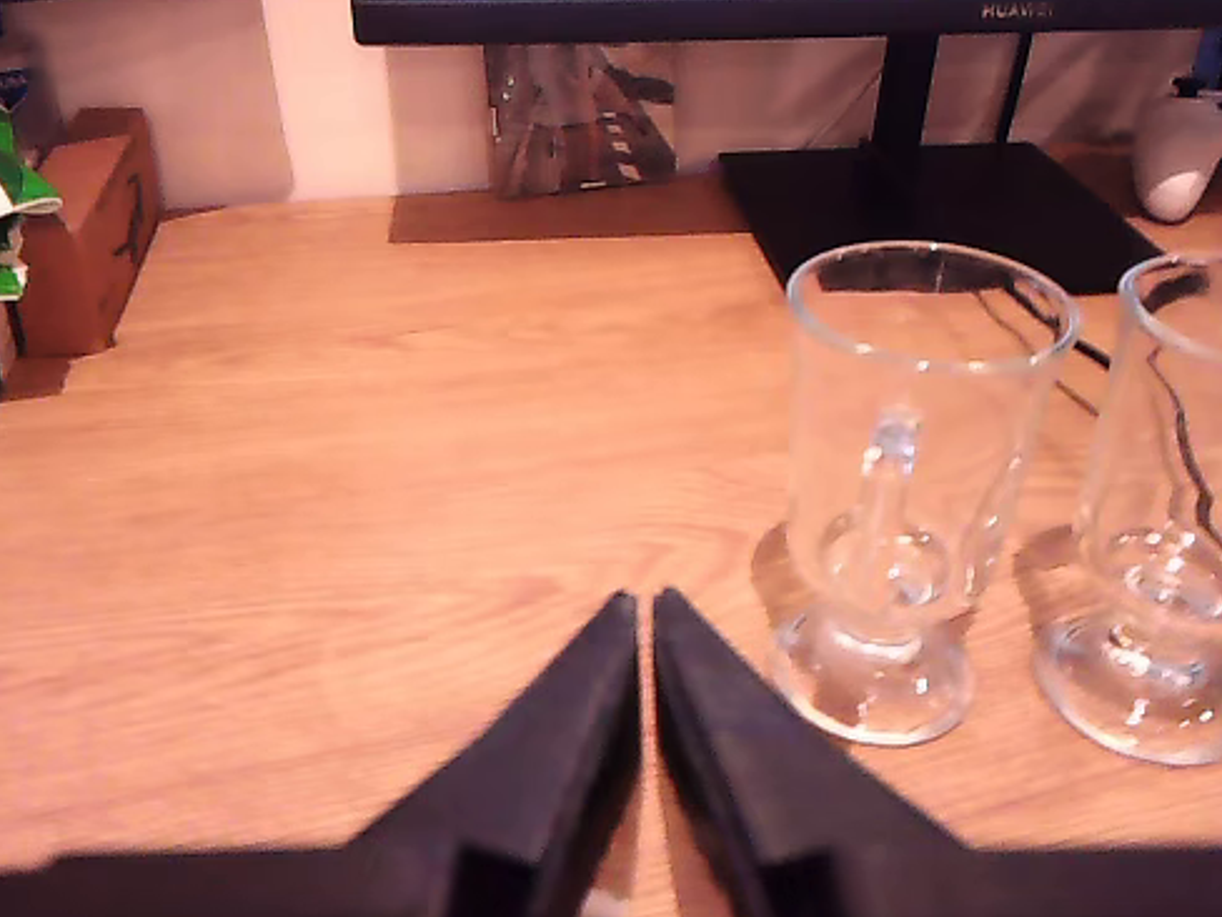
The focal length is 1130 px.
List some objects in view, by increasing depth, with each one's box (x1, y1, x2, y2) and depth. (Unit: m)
clear glass mug: [769, 243, 1079, 744]; 0.224 m
brown cardboard box: [18, 108, 160, 358]; 0.423 m

